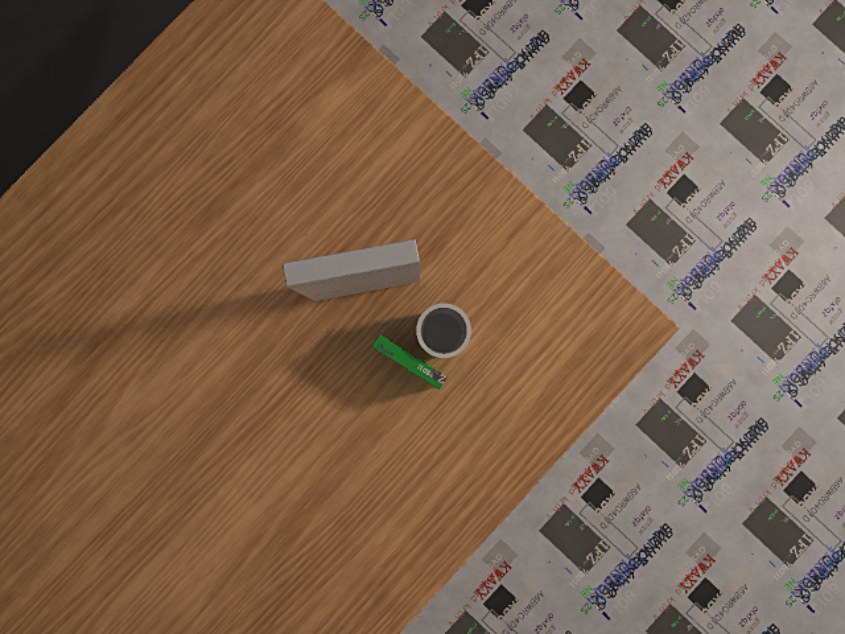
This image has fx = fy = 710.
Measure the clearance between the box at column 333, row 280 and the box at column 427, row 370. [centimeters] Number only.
4.9
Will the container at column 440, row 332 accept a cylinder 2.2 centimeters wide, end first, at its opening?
Yes.
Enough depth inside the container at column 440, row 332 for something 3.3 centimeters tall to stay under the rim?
Yes.
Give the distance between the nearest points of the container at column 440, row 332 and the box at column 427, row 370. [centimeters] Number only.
1.0
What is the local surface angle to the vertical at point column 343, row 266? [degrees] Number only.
90
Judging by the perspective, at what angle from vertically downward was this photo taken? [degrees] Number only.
3
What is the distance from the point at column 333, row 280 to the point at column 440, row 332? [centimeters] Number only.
17.1
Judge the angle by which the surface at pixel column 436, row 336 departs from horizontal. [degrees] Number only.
0
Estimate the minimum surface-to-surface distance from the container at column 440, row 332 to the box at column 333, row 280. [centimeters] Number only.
3.3
